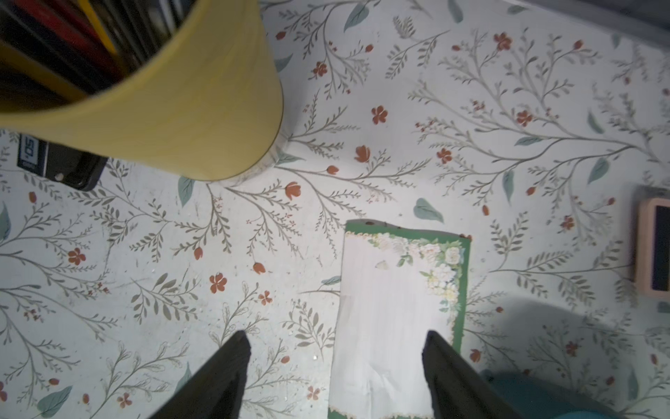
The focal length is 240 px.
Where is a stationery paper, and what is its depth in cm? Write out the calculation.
Location: (403, 288)
Endpoints: (337, 319), (462, 331)
Size in pixels = sqrt((462 - 337)**2 + (331 - 319)**2) = 126 px
Actual size ~ 11.9 cm
Distance = focal length * actual size / size in pixels = 240 * 11.9 / 126 = 22.7 cm
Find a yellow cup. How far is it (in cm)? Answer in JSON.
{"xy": [189, 118], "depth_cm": 9.2}
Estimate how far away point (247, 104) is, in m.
0.12
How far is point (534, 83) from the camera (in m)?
0.23
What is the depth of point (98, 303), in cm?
21.0
